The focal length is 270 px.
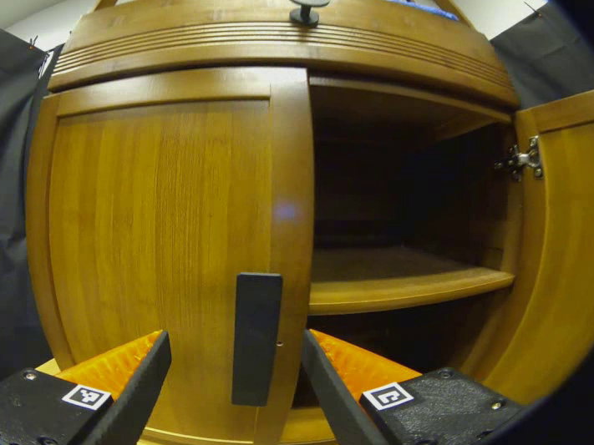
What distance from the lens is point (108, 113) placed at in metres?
0.178

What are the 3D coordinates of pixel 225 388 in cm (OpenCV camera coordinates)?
(-5.8, 19.0, 21.2)

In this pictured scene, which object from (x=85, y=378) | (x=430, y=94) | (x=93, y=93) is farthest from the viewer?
(x=430, y=94)

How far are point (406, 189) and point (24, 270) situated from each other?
125.3 centimetres

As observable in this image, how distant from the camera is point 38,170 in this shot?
165 millimetres

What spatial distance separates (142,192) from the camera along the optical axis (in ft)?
0.620

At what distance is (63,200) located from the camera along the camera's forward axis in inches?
6.93

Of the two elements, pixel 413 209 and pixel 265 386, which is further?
pixel 413 209

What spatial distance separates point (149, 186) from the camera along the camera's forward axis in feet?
0.621

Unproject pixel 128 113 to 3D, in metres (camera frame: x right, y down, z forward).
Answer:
(-0.143, -0.109, 0.181)

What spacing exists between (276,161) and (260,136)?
2.6 centimetres

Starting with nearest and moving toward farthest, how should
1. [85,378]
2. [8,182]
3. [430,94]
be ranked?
[85,378] < [430,94] < [8,182]

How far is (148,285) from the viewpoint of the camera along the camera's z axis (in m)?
0.195

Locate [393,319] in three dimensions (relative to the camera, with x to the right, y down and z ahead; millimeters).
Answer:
(250, 269, 598)

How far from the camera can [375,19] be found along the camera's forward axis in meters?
0.204

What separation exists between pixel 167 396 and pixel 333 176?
543 mm

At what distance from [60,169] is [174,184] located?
0.411ft

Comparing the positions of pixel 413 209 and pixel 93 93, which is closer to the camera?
pixel 93 93

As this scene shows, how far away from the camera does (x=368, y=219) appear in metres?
0.599

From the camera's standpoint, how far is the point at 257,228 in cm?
20.3

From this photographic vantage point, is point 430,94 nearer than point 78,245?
No

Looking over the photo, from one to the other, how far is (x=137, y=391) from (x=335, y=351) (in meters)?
0.099

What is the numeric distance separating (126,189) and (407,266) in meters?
0.374
